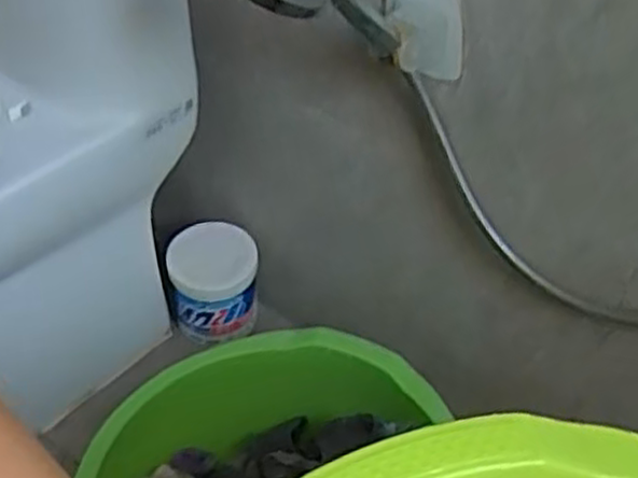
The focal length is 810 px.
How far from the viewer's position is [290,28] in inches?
30.95

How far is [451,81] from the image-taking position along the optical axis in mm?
733

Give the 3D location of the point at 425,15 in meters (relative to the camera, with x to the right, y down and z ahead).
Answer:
(0.094, -0.198, 0.710)

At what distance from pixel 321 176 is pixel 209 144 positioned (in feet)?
0.53

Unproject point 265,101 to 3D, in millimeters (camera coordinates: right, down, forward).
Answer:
(-60, -155, 910)

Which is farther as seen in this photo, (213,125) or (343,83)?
(213,125)

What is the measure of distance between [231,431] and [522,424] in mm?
506

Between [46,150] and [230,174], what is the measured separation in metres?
0.32

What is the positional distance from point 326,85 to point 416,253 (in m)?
0.23

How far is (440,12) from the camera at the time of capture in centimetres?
71.1

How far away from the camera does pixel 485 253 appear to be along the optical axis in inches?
32.76

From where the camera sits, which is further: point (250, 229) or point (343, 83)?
point (250, 229)

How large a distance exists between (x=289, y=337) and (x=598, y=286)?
326mm

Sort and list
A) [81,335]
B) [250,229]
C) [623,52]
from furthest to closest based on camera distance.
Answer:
1. [250,229]
2. [81,335]
3. [623,52]

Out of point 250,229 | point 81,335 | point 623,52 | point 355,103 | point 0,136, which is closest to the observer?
point 623,52

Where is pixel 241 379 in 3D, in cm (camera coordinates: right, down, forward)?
(-8.2, 14.9, 85.9)

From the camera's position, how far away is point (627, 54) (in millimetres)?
613

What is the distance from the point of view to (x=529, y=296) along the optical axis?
81.2 cm

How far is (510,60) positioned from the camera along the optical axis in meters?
0.69

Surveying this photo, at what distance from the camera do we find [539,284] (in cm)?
78.8

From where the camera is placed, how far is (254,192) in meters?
1.03

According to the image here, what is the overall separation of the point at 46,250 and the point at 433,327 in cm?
43.8
